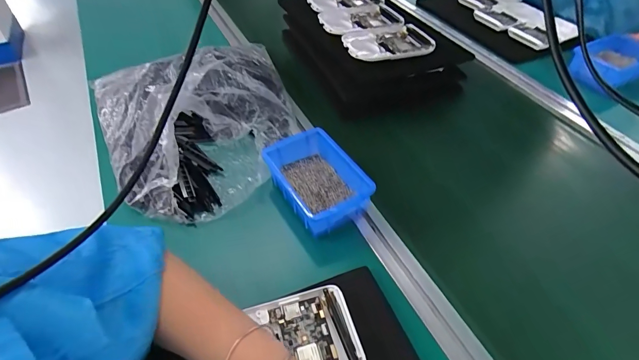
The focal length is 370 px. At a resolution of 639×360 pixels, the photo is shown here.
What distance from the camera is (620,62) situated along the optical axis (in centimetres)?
74.8

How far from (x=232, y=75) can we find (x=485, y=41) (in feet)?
1.98

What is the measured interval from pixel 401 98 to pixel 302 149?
24.0cm

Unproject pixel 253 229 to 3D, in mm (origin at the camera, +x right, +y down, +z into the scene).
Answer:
(-87, 65, 484)

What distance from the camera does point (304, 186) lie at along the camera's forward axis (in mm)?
502

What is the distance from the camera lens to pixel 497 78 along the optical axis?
0.68 m

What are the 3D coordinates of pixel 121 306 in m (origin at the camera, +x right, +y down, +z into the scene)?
(-0.160, 0.102, 0.299)

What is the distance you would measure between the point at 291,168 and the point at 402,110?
0.27 meters

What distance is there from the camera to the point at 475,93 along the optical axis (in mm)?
681

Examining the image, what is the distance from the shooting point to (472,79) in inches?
26.50

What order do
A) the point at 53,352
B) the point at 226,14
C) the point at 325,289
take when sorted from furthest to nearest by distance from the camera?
the point at 226,14
the point at 325,289
the point at 53,352

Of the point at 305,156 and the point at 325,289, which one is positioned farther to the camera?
the point at 305,156

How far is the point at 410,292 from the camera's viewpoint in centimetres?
42.6

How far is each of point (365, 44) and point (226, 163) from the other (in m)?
0.32

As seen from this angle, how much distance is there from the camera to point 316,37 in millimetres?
887

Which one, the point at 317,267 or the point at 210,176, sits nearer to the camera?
the point at 317,267

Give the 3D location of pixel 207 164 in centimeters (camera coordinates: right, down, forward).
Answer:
(-16.9, -2.3, 55.7)

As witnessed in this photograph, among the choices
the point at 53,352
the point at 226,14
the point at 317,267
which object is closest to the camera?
the point at 53,352

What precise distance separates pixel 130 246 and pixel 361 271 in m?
0.24

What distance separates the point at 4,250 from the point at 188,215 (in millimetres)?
242

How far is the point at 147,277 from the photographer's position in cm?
32.5

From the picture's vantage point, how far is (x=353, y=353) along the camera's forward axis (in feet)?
1.16
